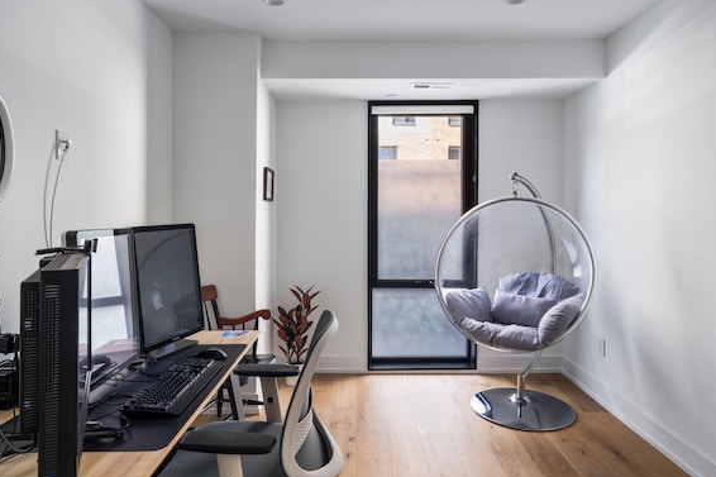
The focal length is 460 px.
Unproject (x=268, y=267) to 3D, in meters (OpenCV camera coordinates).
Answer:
(-0.68, 0.22, 3.51)

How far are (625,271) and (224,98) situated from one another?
9.21 ft

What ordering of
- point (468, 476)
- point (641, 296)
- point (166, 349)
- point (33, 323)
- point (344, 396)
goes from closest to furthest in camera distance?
1. point (33, 323)
2. point (166, 349)
3. point (468, 476)
4. point (641, 296)
5. point (344, 396)

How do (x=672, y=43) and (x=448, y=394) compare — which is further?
(x=448, y=394)

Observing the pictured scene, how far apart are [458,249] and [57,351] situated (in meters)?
2.63

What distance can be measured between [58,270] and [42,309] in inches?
3.2

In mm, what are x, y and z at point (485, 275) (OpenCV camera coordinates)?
(878, 254, 3155)

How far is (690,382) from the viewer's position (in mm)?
2302

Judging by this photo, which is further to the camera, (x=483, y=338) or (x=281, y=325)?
(x=281, y=325)

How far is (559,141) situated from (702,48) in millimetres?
1521

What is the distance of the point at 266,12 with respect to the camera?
268cm

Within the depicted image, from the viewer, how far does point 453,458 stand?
7.95ft

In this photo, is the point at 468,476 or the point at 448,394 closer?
the point at 468,476

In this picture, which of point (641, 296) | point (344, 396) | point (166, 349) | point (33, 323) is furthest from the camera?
point (344, 396)

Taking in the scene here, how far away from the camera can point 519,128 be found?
3.71 meters

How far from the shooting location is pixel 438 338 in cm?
388

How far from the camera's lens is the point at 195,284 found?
2.02 metres

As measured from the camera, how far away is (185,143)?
9.85 feet

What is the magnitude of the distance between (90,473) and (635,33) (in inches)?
133

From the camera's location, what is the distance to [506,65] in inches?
123

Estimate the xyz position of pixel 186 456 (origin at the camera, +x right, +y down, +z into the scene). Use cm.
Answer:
(-53, 68, 142)

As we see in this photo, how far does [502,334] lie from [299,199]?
187 centimetres

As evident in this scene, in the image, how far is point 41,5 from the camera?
1749 mm
